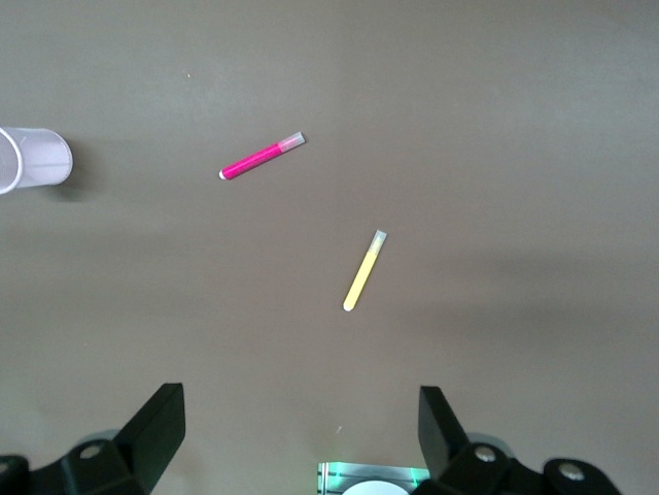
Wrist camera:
At which pixel can you see a magenta pen, and how far away, in m?

(262, 158), 0.571 m

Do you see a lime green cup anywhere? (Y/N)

N

Locate a yellow pen and estimate the distance from the camera (m).

(363, 271), 0.602 m

please estimate depth for pixel (195, 298)

0.632 m

